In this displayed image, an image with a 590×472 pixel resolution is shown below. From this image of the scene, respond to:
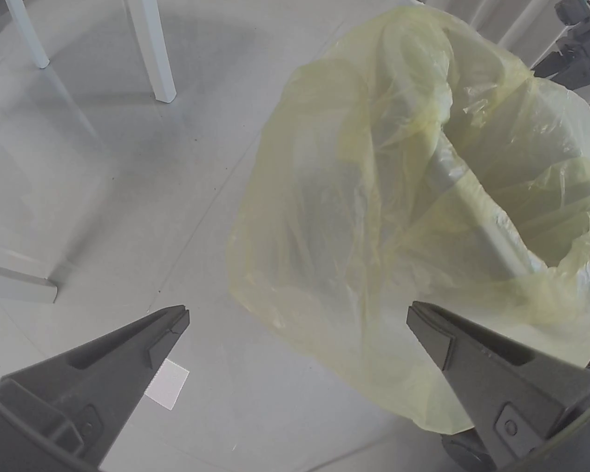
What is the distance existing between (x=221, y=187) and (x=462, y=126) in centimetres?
28.9

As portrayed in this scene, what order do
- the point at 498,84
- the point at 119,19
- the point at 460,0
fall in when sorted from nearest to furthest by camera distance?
the point at 498,84 → the point at 119,19 → the point at 460,0

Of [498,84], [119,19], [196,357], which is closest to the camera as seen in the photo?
[498,84]

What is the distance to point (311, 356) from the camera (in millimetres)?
273

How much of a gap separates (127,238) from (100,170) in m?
0.116

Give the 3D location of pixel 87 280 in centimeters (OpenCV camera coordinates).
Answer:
(-25.1, 6.6, 23.9)

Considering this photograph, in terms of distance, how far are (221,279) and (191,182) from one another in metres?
0.133

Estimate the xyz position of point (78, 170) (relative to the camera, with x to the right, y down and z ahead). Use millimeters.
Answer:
(-315, -80, 265)

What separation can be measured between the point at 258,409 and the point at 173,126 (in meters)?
0.392

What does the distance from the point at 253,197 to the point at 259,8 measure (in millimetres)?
551

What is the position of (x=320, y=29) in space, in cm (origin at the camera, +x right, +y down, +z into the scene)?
(6.7, -50.7, 46.0)

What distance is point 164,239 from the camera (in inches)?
10.80

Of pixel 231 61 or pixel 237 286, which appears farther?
pixel 231 61

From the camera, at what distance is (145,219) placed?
274 mm

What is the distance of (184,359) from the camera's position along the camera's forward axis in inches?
9.64

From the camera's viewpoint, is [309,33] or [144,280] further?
[309,33]

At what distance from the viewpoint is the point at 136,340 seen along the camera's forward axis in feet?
0.217

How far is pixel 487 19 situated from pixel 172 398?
159.0cm

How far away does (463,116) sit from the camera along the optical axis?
0.179 meters

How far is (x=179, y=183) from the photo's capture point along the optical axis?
295 mm

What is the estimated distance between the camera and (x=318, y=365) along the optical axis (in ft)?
0.890

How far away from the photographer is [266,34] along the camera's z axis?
0.416 metres

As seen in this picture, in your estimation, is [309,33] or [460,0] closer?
[309,33]
